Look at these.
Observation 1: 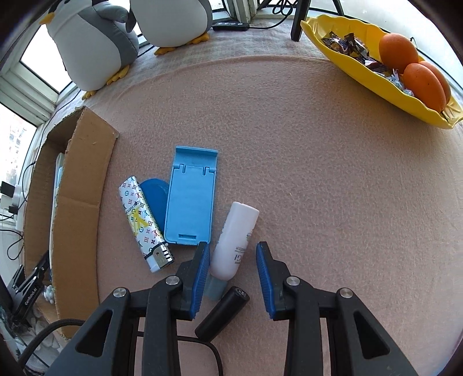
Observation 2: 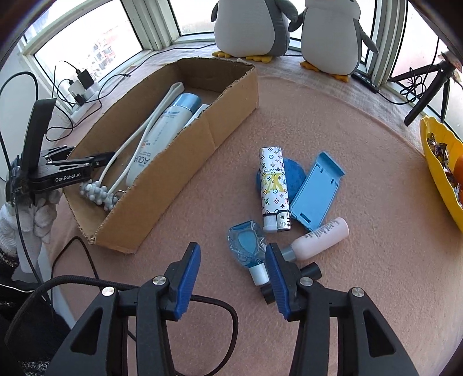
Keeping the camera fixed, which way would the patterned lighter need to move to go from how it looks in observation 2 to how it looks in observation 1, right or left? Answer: left
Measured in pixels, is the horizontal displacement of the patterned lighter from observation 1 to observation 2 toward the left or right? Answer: right
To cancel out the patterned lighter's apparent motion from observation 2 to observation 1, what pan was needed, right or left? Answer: left
